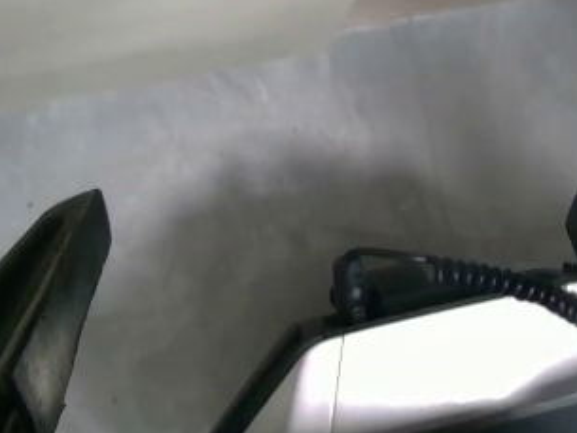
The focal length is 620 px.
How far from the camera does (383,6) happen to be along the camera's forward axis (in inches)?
21.63

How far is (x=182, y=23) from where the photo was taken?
0.35m

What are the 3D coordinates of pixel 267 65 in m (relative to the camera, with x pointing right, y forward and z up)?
(-0.023, 0.665, 0.161)

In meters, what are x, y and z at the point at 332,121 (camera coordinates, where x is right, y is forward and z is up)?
(0.046, 0.676, 0.102)

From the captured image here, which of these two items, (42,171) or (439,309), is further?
(42,171)

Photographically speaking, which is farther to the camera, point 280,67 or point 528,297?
point 280,67

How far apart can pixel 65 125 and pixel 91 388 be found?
0.939 ft

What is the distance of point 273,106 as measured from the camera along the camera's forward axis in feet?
2.19

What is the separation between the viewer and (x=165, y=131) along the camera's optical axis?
659mm

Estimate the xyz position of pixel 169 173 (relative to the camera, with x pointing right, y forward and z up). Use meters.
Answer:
(-0.128, 0.663, 0.046)

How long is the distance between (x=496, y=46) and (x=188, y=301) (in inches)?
17.37

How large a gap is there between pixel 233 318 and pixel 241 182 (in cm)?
15.1

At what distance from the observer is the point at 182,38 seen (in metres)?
0.38

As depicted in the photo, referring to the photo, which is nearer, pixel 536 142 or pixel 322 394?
pixel 322 394

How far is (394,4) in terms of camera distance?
551 mm

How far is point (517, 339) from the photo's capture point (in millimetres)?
457

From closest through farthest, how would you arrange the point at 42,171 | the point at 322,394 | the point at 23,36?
the point at 23,36 → the point at 322,394 → the point at 42,171

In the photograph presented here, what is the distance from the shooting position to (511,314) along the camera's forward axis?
1.487 feet

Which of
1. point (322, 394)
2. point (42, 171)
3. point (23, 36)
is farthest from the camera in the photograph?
point (42, 171)

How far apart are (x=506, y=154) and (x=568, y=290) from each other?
273 millimetres

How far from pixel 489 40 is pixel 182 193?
1.232 feet

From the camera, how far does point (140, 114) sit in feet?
2.15

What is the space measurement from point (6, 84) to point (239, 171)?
0.30 metres
